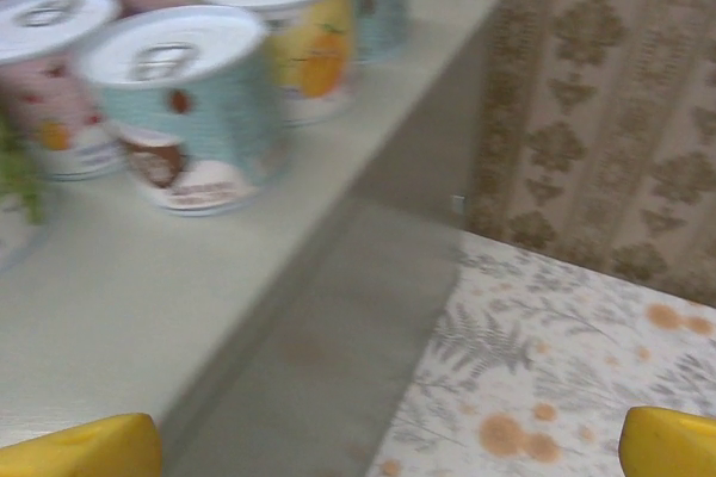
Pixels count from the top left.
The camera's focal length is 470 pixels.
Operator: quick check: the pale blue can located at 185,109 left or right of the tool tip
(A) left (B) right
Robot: A
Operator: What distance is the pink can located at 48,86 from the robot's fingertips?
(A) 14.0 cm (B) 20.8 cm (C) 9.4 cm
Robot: B
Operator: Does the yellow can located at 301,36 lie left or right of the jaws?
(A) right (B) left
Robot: B
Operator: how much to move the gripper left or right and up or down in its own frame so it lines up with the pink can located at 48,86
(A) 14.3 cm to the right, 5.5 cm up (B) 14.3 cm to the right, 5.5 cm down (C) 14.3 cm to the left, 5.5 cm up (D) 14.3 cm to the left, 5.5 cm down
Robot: C
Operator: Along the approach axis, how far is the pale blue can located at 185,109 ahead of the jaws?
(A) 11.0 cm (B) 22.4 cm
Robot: A
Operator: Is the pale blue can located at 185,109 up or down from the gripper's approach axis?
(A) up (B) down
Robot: A
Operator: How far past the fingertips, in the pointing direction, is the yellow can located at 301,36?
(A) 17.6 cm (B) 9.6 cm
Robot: A
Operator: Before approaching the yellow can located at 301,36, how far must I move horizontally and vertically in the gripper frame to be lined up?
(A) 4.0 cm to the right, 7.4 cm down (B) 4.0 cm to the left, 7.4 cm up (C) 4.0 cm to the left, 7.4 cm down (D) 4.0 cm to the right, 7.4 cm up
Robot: B
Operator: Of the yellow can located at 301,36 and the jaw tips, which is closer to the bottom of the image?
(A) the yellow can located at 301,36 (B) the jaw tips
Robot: B
